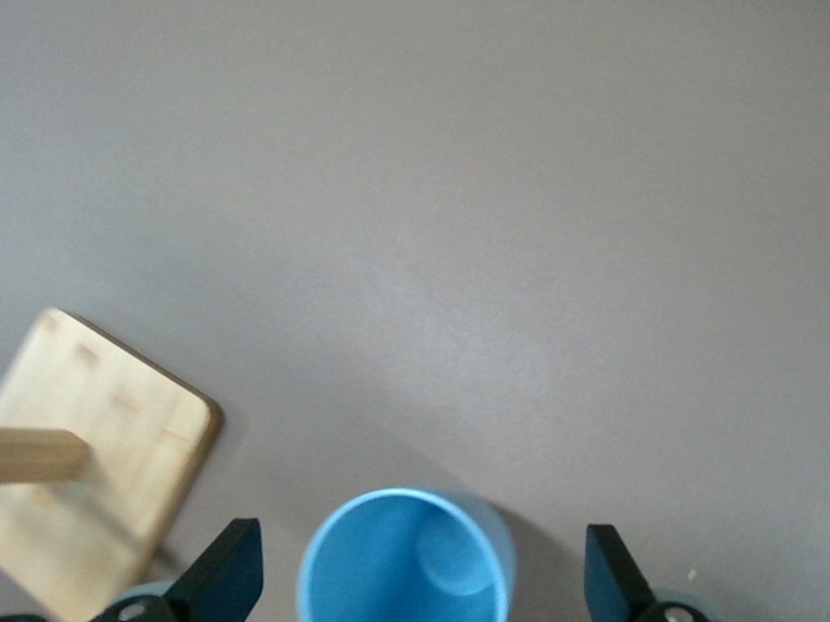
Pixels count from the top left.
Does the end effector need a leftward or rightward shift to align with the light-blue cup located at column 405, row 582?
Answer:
Left
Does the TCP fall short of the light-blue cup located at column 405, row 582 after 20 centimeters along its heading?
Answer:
No
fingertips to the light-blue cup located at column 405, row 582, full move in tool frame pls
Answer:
Left by 1.8 centimeters, down by 7.0 centimeters, forward by 11.4 centimeters
